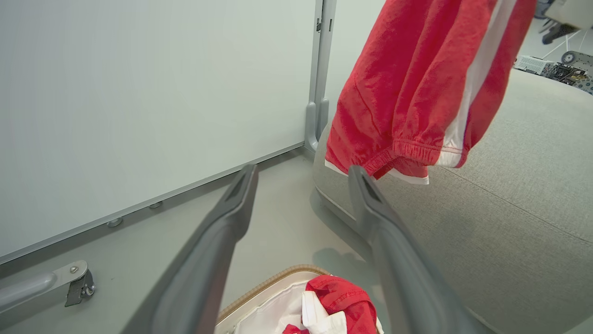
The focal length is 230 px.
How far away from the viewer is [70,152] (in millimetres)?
437

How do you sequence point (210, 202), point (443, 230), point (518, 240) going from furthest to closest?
point (210, 202)
point (443, 230)
point (518, 240)

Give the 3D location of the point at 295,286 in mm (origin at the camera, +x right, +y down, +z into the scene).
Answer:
(-2, 235, 409)

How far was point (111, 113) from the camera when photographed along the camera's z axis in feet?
1.484

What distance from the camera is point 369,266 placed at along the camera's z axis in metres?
0.561

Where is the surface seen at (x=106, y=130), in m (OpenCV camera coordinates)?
(-0.405, -0.061, 0.461)

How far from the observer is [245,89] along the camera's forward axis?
62.4cm

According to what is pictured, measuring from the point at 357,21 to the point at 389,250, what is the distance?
2.860ft

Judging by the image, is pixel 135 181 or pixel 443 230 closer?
pixel 443 230

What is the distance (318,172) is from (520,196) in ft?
1.270

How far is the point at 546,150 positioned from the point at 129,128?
81.9 cm

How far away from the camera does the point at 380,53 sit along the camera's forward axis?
0.213 m

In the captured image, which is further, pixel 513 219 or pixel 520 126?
pixel 520 126

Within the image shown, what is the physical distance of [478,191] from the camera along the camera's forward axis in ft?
1.123

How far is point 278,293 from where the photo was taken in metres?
0.399

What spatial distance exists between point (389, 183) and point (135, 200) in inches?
24.56

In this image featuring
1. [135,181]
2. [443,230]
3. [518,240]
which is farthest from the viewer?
[135,181]

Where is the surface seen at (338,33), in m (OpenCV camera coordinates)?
(0.137, -0.416, 0.733)

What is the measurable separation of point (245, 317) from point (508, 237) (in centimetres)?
42.4

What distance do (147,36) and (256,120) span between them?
0.340m

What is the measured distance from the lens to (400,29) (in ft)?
0.657

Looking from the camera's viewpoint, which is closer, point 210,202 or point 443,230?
point 443,230

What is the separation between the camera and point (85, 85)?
1.322 feet
